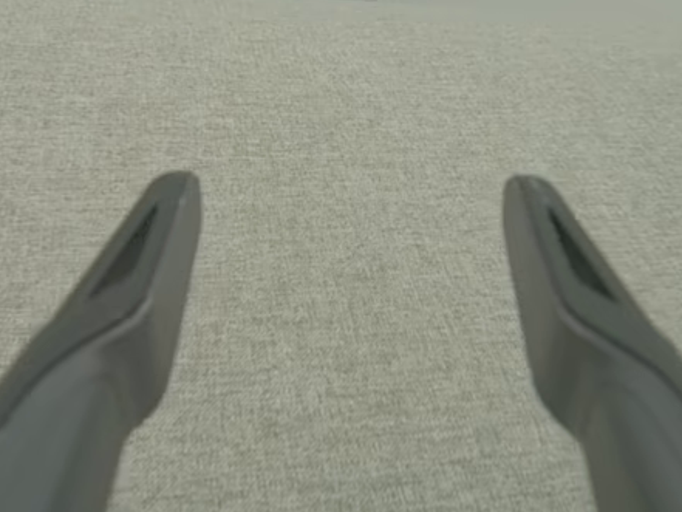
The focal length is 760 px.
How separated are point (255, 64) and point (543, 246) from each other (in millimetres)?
237

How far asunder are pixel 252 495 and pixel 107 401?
0.342 feet

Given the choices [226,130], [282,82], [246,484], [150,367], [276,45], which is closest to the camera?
[150,367]

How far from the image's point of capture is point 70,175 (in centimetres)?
23.6

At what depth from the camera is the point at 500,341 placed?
0.707ft

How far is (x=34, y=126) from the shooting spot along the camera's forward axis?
0.823ft

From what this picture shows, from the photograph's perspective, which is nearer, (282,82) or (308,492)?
(308,492)

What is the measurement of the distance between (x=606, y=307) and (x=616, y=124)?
0.255 meters

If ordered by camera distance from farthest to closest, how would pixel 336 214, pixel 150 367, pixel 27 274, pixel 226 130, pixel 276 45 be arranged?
pixel 276 45 → pixel 226 130 → pixel 336 214 → pixel 27 274 → pixel 150 367

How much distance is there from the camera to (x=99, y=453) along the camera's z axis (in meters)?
0.074

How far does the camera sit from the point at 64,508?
0.068m

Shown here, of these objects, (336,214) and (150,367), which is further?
(336,214)

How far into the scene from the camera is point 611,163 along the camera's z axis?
28.8 centimetres

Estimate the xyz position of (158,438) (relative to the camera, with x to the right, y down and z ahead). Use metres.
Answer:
(-0.042, 0.041, 0.179)

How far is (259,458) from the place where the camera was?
180mm

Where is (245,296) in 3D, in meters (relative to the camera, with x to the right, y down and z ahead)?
(-0.027, 0.011, 0.212)

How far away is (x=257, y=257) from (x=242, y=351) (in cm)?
3.4

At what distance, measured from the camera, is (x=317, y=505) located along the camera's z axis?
0.175 metres

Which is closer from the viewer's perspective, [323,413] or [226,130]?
[323,413]

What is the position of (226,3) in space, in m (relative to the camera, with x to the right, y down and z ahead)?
(-0.057, -0.126, 0.362)

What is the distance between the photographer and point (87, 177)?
0.236 meters

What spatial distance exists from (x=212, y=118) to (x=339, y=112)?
4.9 cm

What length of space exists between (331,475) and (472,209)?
0.110m
